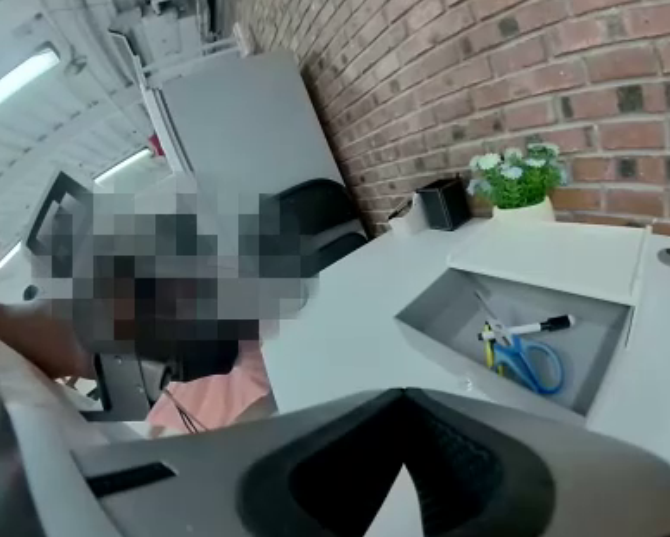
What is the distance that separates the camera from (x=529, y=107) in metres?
0.349

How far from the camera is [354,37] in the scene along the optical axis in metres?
0.644

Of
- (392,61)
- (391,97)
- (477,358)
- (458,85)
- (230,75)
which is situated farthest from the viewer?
(230,75)

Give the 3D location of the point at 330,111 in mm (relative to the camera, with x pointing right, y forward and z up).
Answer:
(-44, 994, 640)

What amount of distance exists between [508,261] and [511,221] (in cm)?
11.8

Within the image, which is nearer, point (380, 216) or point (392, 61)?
point (392, 61)

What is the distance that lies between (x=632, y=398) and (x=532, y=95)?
0.505m

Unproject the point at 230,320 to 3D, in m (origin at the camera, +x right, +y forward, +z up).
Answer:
(-0.064, 0.161, -0.031)

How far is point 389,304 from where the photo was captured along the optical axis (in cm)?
45.7

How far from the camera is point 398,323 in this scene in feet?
1.031

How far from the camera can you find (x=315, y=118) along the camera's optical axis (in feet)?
3.118

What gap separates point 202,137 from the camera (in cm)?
82.6

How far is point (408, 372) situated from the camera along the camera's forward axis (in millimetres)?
304

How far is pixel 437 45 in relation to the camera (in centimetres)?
44.3

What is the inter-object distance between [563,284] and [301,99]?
1.048m

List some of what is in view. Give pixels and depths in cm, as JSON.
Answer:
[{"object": "box", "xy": [449, 315], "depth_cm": 33.2}]

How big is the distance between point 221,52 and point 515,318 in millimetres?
1872

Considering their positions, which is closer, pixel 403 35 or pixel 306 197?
pixel 403 35
